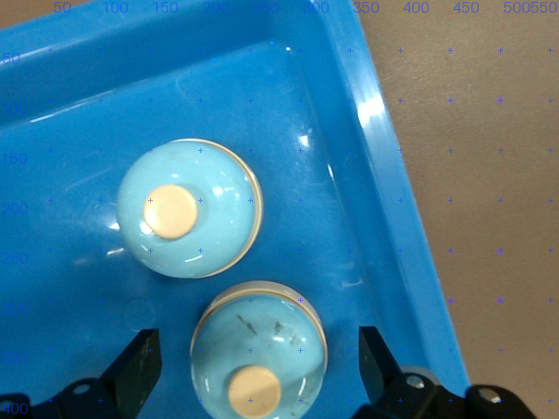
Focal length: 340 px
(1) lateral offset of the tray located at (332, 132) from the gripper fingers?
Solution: 0.035m to the right
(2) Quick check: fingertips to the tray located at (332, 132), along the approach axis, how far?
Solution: roughly 0.005m
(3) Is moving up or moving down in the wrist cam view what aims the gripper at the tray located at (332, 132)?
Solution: up
